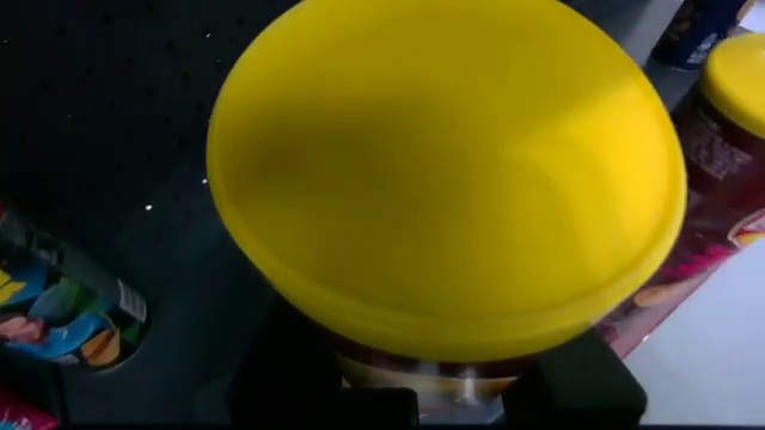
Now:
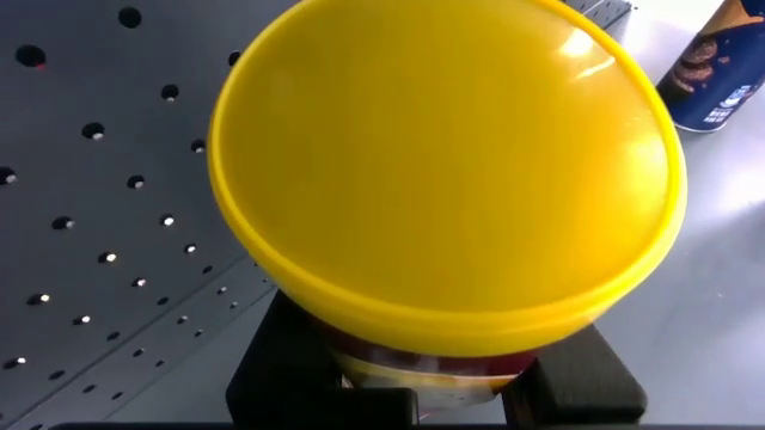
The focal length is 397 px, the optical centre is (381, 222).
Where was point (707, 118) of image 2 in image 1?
[689, 60]
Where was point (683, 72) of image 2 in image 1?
[673, 26]
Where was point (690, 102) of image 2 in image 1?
[676, 47]
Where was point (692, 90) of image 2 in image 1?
[678, 38]
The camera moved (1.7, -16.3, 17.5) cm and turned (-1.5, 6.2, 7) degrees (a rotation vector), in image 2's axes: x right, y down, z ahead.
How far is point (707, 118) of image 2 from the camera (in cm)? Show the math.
In image 1: (689, 60)
Lens distortion: small
With the camera's turn undone = (689, 60) rotated by (1.5, -6.2, -7) degrees = (608, 28)
Parallax in x = 608 - 707 = -99 px
Pixels from centre = 608 - 381 = 227 px
Depth = (focal length × move right - pixels from centre × move ahead) / parallax = (397 × 1.7 - 227 × 17.5) / (-99) = (674.9 - 3972.5) / (-99) = -3297.6 / (-99) = 33.3 cm
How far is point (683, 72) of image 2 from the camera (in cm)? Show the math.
In image 1: (673, 26)
Lens distortion: small
With the camera's turn undone = (673, 26) rotated by (1.5, -6.2, -7) degrees = (590, -4)
Parallax in x = 590 - 683 = -93 px
Pixels from centre = 590 - 381 = 209 px
Depth = (focal length × move right - pixels from centre × move ahead) / parallax = (397 × 1.7 - 209 × 17.5) / (-93) = (674.9 - 3657.5) / (-93) = -2982.6 / (-93) = 32.1 cm
